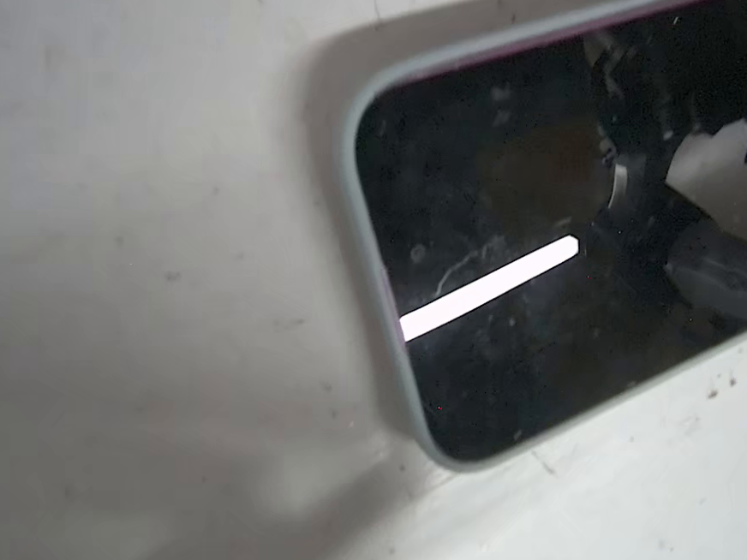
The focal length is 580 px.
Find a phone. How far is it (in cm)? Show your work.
Pixel: (634, 171)
Endpoints: (618, 1), (715, 348)
Size in the image = sqrt((715 - 618)**2 + (348 - 1)**2) = 360 px
Real size ~ 7.2 cm
Distance = focal length * real size / size in the image = 580 * 7.2 / 360 = 11.6 cm
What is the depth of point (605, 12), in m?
0.121
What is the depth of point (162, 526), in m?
0.104
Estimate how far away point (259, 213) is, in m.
0.103
